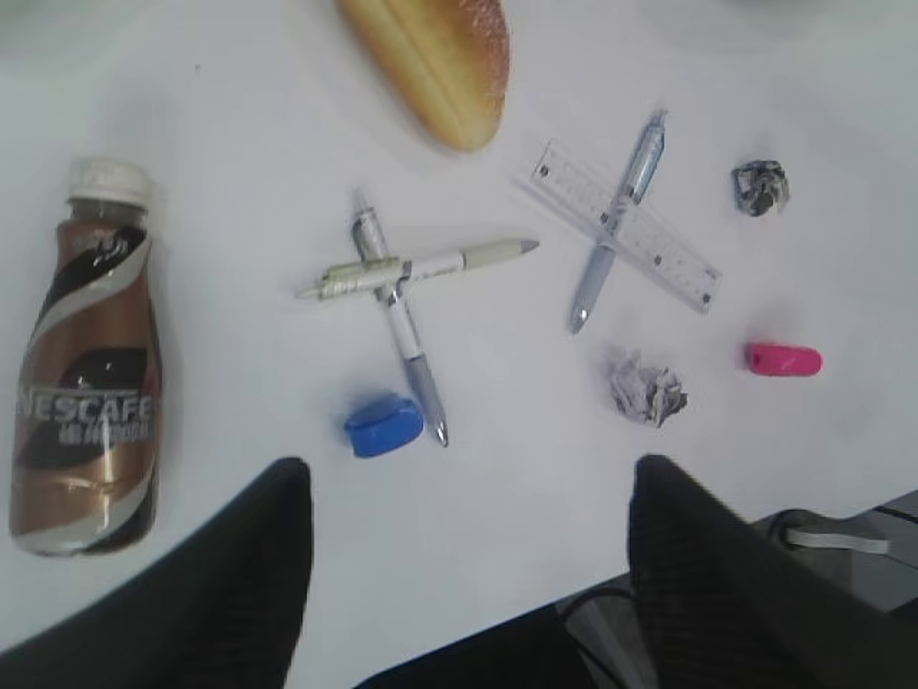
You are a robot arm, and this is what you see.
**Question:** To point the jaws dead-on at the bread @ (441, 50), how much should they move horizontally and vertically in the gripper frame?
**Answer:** Shift 1.3 cm left and 7.2 cm up.

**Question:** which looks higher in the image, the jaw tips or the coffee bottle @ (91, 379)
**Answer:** In the image, the coffee bottle @ (91, 379) appears higher than the jaw tips.

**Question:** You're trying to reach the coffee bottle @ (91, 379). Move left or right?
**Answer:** Left for the coffee bottle @ (91, 379).

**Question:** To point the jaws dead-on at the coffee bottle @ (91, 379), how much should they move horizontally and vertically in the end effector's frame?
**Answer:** Move 15.5 cm left and 5.4 cm down.

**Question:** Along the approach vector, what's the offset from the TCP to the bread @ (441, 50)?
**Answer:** 25.9 cm in the pointing direction.

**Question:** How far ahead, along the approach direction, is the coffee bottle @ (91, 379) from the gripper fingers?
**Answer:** Something like 16.2 cm.

